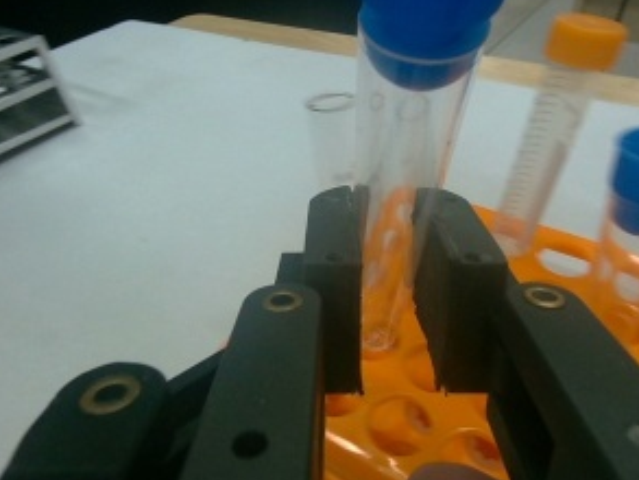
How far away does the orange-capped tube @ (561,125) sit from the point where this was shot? 14.6 cm
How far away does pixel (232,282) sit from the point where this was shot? 25.4 cm
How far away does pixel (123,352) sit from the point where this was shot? 22.8 cm
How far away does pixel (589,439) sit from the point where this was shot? 4.7 cm
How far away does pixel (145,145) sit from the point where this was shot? 37.4 cm
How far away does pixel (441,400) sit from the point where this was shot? 13.8 cm
